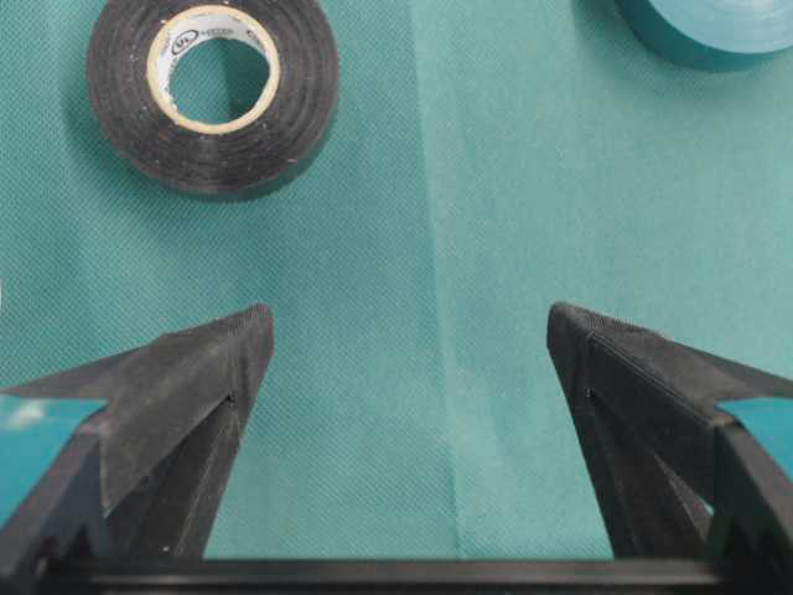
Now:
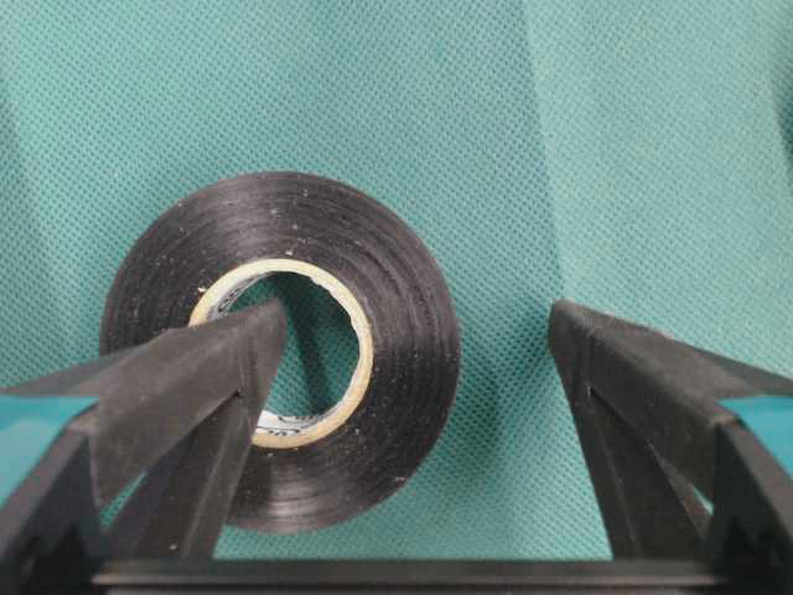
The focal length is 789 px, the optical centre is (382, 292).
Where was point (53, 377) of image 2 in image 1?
on the gripper
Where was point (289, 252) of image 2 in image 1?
[226, 1]
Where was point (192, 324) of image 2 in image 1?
[155, 44]
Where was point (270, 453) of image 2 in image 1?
[202, 137]
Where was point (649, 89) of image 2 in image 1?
out of view
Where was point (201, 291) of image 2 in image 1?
[161, 23]
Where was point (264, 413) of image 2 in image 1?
[199, 128]
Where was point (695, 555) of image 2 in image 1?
on the gripper
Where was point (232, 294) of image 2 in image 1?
[184, 40]
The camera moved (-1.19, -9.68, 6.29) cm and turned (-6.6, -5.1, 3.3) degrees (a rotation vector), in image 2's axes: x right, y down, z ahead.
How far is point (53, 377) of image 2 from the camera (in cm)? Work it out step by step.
Same point in image 1: it moves with the camera, so can't triangulate
Estimated depth ≈ 11.5 cm
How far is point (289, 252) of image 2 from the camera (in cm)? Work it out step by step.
Same point in image 1: (226, 1)
Lens distortion: small
With the camera's turn undone = (226, 1) rotated by (6.6, 5.1, -3.3) degrees = (272, -94)
Disparity in y = -94 − 252 = -346 px
Pixels from centre = -94 − 292 = -386 px
Depth = (focal length × move down − pixels from centre × move ahead) ÷ disparity = (789 × (-9.68) − (-386) × 6.29) ÷ (-346) = (-7637.52 − (-2427.94)) ÷ (-346) = -5209.58 ÷ (-346) = 15.1 cm
